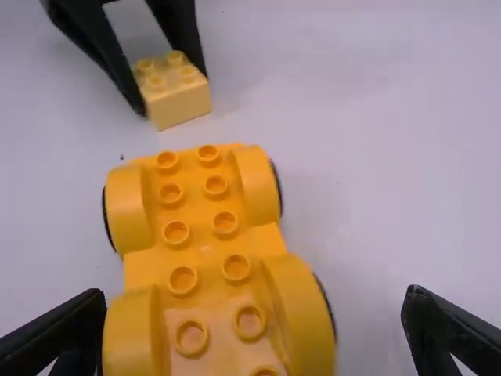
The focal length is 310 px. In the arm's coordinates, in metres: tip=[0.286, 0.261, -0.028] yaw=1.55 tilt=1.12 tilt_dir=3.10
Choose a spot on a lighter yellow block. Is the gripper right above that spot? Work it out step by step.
Lighter yellow block: pixel (174, 90)
Where the gripper would land: (253, 304)
Offset right in the image ≈ -0.038 m
Offset up in the image ≈ 0.098 m
Image right, in the arm's axes = (cos(yaw), sin(yaw)) = (cos(1.55), sin(1.55)) = (0.021, 1.000)
Image up, in the arm's axes = (-sin(yaw), cos(yaw)) = (-1.000, 0.021)
Move = offset right * image right + offset up * image up = -0.038 * (0.021, 1.000) + 0.098 * (-1.000, 0.021) = (-0.099, -0.036) m
Goal = tip + move = (0.286, 0.261) + (-0.099, -0.036) = (0.187, 0.225) m
Length of the move = sqrt((-0.099)^2 + (-0.036)^2) = 0.105 m
Lined up (within 0.02 m)? 0.105 >= 0.02, so no
